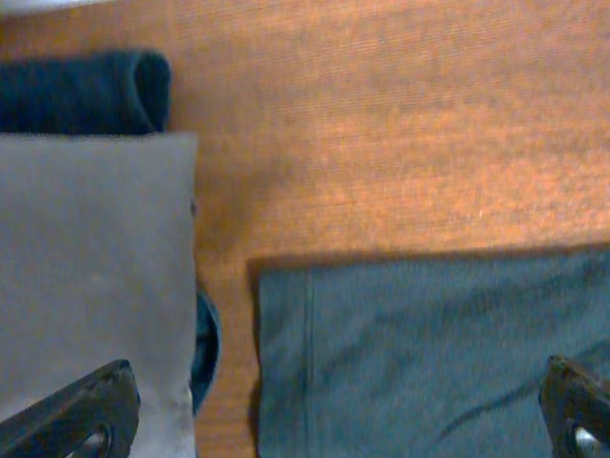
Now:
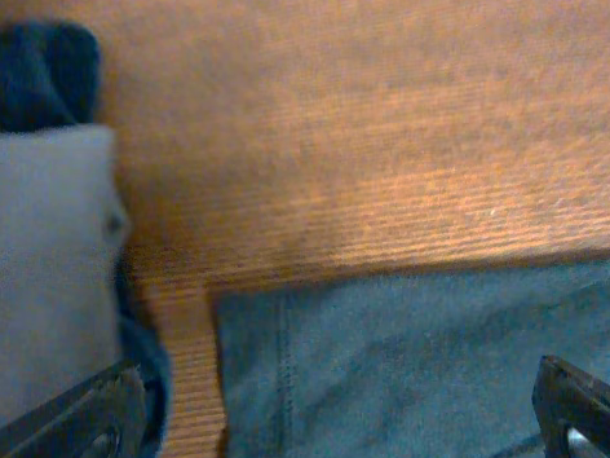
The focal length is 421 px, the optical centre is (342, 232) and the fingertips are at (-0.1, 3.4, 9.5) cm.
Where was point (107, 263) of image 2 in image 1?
[190, 244]
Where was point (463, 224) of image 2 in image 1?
[456, 221]
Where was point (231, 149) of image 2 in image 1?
[272, 155]
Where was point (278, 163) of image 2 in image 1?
[310, 168]
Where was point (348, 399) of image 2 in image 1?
[359, 357]
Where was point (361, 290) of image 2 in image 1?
[373, 272]
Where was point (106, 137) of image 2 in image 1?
[193, 143]
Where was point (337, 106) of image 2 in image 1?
[359, 124]
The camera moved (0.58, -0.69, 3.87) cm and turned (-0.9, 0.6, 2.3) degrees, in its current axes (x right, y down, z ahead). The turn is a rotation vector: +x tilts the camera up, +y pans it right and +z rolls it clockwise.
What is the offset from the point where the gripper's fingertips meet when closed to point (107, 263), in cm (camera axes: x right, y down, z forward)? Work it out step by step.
Same point in image 1: (190, 244)
Lens distortion: small
Corrected for the turn = (190, 244) rotated by (0.9, -0.6, -2.3) degrees = (186, 244)
Disparity in x = 186 - 107 = 79 px
Pixels from centre = 186 - 342 = -156 px
Depth = (focal length · move right - pixels from centre · move ahead) / disparity = (421 · 0.58 - (-156) · 3.87) / 79 = (244.18 - (-603.72)) / 79 = 847.9 / 79 = 10.7 cm
Right of the camera = (x - centre x) · depth / focal length = (107 - 342) · 10.7 / 421 = -6.0 cm
Down from the camera = (y - centre y) · depth / focal length = (263 - 232) · 10.7 / 421 = 0.8 cm
Offset = (right, down, depth) - fingertips = (-6.0, 0.8, 10.7) - (-0.1, 3.4, 9.5) = (-5.9, -2.6, 1.2) cm
Would the fingertips close on that exact spot? no
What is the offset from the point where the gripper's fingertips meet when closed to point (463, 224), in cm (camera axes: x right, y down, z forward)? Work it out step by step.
Same point in image 1: (456, 221)
Lens distortion: small
Corrected for the turn = (456, 221) rotated by (0.9, -0.6, -2.3) degrees = (451, 210)
Disparity in y = 210 - 224 = -14 px
Pixels from centre = 210 - 232 = -22 px
Depth = (focal length · move down - pixels from centre · move ahead) / disparity = (421 · (-0.69) - (-22) · 3.87) / (-14) = (-290.49 - (-85.14)) / (-14) = -205.35 / (-14) = 14.7 cm
Right of the camera = (x - centre x) · depth / focal length = (463 - 342) · 14.7 / 421 = 4.2 cm
Down from the camera = (y - centre y) · depth / focal length = (224 - 232) · 14.7 / 421 = -0.3 cm
Offset = (right, down, depth) - fingertips = (4.2, -0.3, 14.7) - (-0.1, 3.4, 9.5) = (4.3, -3.7, 5.2) cm
Would the fingertips close on that exact spot? no
